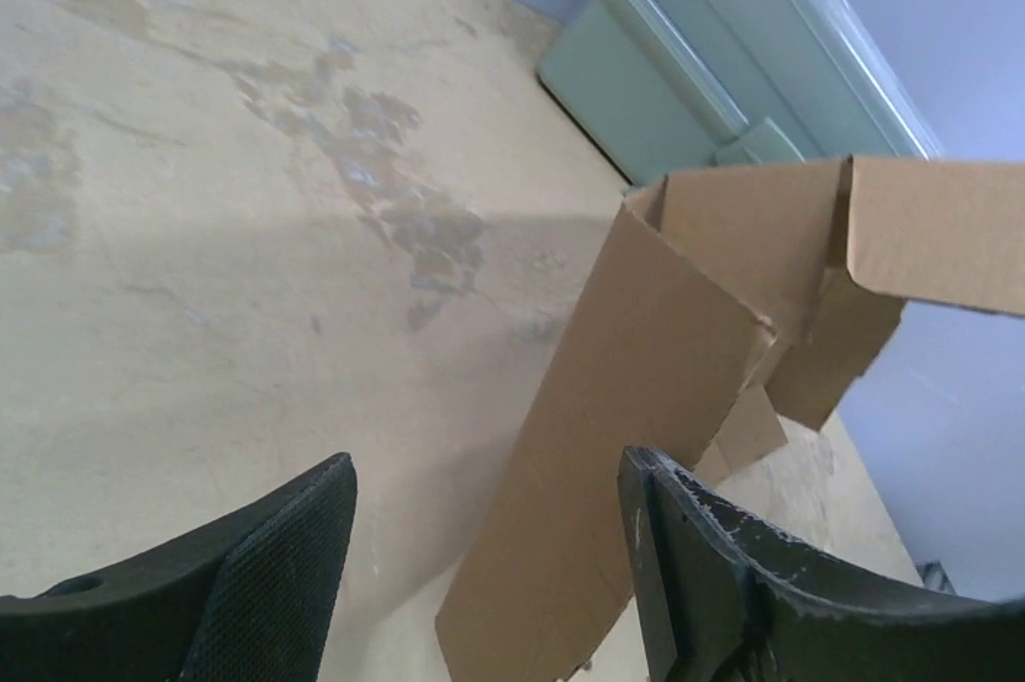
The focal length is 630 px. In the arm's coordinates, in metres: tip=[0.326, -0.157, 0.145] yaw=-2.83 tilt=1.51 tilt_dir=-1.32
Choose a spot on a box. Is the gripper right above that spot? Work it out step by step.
Box: at (763, 265)
Going straight down, the gripper lands at: (274, 587)
Error right in the picture ~ 0.074 m
Error up in the picture ~ 0.078 m
Picture right, in the arm's axes = (cos(yaw), sin(yaw)) = (cos(-2.83), sin(-2.83)) = (-0.952, -0.307)
Picture up, in the arm's axes = (-sin(yaw), cos(yaw)) = (0.307, -0.952)
Move = error right * picture right + error up * picture up = 0.074 * (-0.952, -0.307) + 0.078 * (0.307, -0.952) = (-0.047, -0.097) m
Goal = tip + move = (0.326, -0.157) + (-0.047, -0.097) = (0.279, -0.254) m
Length of the move = sqrt((-0.047)**2 + (-0.097)**2) = 0.108 m
Lined up (within 0.02 m)? 0.108 >= 0.02, so no
